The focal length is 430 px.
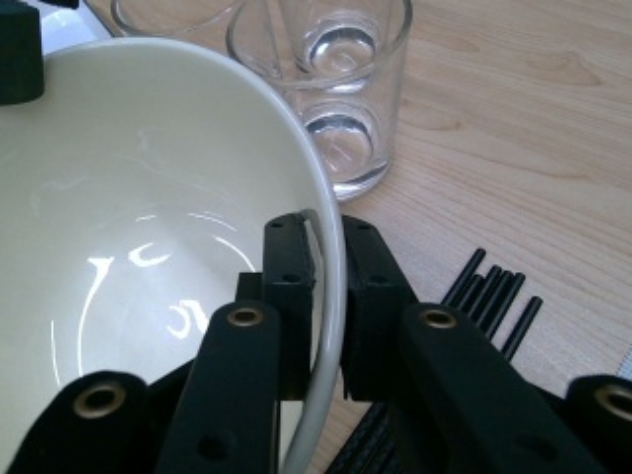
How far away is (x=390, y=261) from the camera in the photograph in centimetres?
8.6

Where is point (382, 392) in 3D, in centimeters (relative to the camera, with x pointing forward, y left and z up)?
(8.1, -1.2, -2.9)

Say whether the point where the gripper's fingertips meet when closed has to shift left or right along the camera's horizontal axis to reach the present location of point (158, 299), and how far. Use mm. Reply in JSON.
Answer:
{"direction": "left", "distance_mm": 67}

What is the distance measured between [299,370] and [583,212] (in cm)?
18.3

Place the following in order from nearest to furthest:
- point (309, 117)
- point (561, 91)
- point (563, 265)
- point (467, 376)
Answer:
point (467, 376)
point (309, 117)
point (563, 265)
point (561, 91)

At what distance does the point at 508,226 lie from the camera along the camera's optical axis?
20.7cm

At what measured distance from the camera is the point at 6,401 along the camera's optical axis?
0.142 m

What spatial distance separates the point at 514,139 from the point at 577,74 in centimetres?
5.8

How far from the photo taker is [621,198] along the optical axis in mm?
207

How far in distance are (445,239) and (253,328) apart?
6.24 inches

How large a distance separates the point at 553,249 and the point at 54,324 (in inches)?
8.54

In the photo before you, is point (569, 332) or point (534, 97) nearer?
point (569, 332)

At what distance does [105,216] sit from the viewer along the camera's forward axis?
17.3cm

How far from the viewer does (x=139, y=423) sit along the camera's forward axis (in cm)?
5.2

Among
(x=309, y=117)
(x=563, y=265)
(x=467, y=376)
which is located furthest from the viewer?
(x=563, y=265)

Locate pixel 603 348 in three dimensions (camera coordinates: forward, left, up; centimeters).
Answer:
(17.7, -11.2, -4.4)

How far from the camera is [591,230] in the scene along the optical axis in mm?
201

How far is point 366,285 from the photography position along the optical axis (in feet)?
0.250

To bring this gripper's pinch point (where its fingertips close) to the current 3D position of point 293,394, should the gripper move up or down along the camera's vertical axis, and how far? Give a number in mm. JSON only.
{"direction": "down", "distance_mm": 21}

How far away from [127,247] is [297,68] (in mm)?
160

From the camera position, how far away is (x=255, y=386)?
55mm

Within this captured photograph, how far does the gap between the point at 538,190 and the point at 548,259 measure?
0.037 m

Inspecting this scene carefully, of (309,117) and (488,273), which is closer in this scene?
(309,117)

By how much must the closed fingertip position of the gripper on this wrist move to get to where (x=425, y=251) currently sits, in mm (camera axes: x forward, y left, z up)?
(93, -51, 0)

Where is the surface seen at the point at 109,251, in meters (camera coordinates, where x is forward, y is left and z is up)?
(0.178, 0.089, -0.006)

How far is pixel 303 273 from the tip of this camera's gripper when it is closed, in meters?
0.036

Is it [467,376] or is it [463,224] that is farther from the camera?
[463,224]
